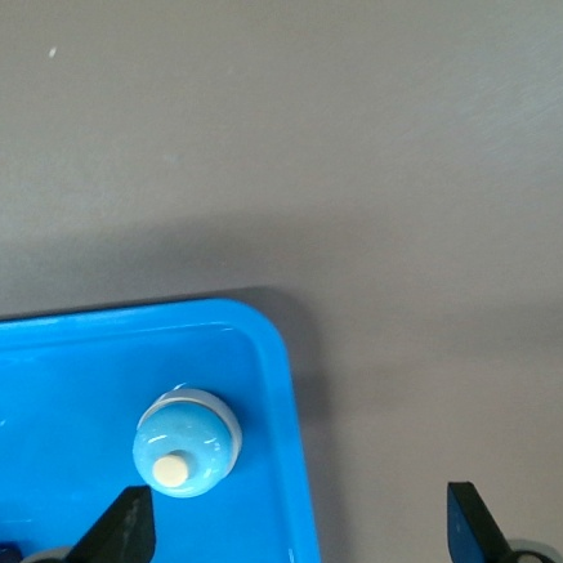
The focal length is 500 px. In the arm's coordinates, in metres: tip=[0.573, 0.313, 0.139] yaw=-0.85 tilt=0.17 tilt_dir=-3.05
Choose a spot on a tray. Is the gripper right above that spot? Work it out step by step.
Tray: pixel (48, 388)
Where the gripper would land: (335, 350)
Error right in the picture ≈ -0.185 m
Error up in the picture ≈ -0.028 m
Picture right, in the arm's axes = (cos(yaw), sin(yaw)) = (cos(-0.85), sin(-0.85)) = (0.660, -0.751)
Picture up, in the arm's axes = (-sin(yaw), cos(yaw)) = (0.751, 0.660)
Move = error right · picture right + error up · picture up = -0.185 · (0.660, -0.751) + (-0.028) · (0.751, 0.660) = (-0.143, 0.120) m
New position = tip + move = (0.573, 0.313) + (-0.143, 0.120) = (0.430, 0.433) m
Length of the move = √((-0.143)² + 0.120²) = 0.187 m
Lined up (within 0.02 m)? 0.187 ≥ 0.02, so no
